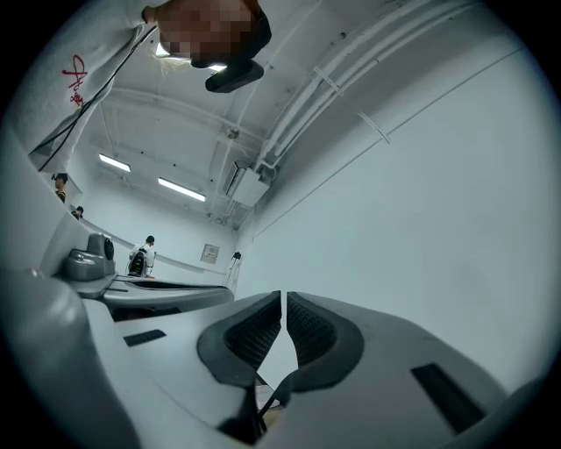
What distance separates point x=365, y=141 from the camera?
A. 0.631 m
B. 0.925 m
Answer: B.
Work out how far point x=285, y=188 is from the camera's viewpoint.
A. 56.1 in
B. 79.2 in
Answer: B.
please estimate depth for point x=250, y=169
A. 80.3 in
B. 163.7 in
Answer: A.
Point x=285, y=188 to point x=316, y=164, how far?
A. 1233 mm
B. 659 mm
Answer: B.
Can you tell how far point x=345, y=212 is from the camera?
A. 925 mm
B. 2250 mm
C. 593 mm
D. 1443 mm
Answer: A.
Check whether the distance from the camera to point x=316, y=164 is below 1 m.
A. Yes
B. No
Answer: B.
